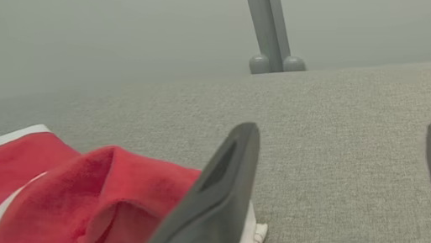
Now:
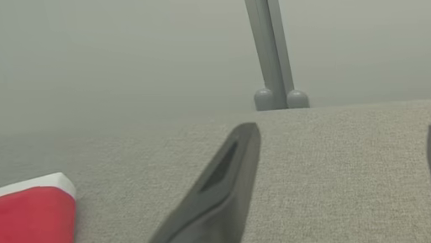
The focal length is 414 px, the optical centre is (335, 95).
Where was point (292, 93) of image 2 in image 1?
[289, 59]
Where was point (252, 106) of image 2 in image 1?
[246, 70]
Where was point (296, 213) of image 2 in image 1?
[289, 177]
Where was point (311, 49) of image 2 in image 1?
[308, 12]
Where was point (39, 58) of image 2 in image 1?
[25, 22]
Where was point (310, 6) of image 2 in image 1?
out of view
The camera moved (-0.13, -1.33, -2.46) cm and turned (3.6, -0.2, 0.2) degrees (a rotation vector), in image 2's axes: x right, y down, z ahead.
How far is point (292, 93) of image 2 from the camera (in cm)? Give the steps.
In image 1: (289, 59)
Lens distortion: small
Without the rotation = (289, 59) rotated by (-3.6, 0.2, -0.2) degrees = (291, 85)
Shift in y = 85 - 93 = -8 px, too small to triangulate
Depth by eye ~ 77.5 cm
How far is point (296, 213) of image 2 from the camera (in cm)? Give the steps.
In image 1: (289, 177)
Lens distortion: small
Without the rotation = (289, 177) rotated by (-3.6, 0.2, -0.2) degrees = (290, 205)
Shift in y = 205 - 213 = -8 px, too small to triangulate
Depth by eye ~ 30.3 cm
